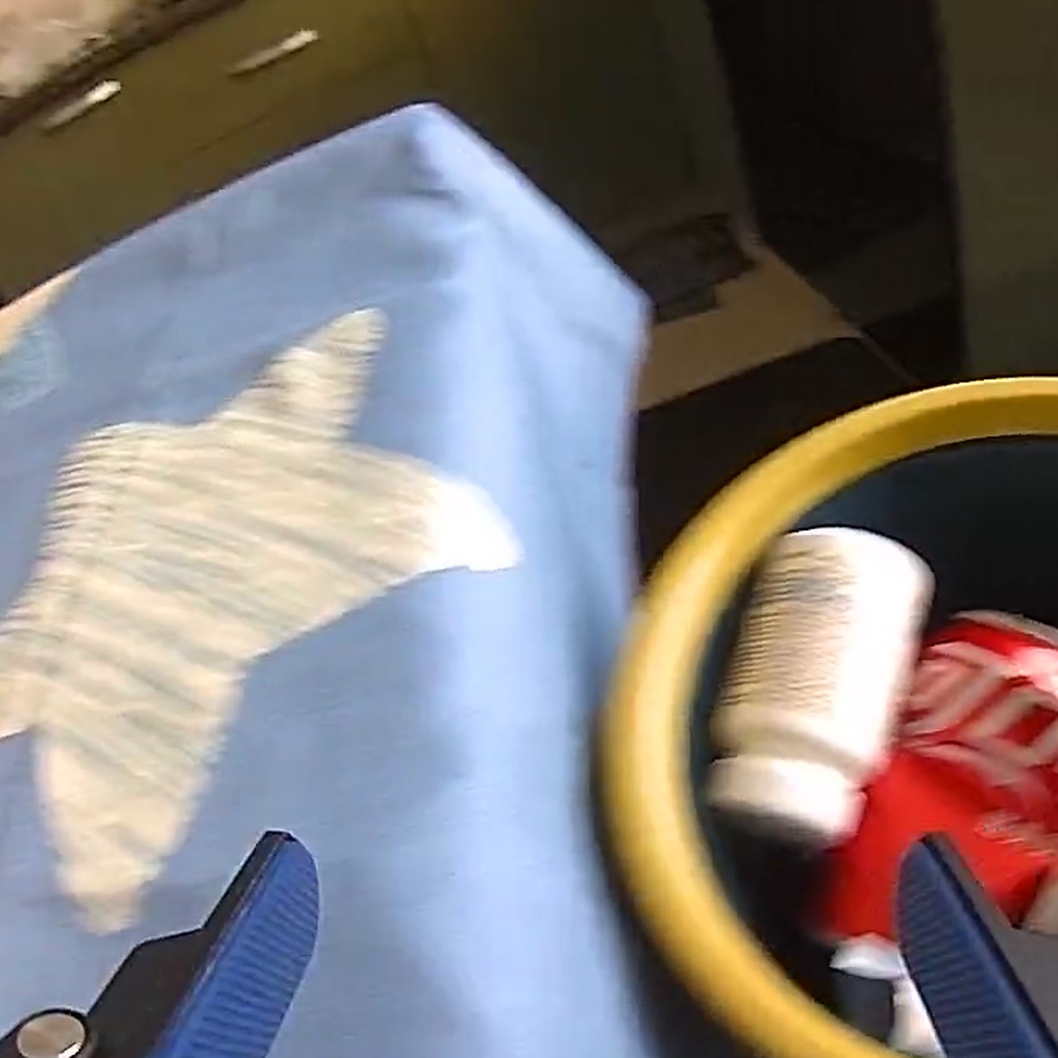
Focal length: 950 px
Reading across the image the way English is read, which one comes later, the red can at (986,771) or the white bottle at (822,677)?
the red can
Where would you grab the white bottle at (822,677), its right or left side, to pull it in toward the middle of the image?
left
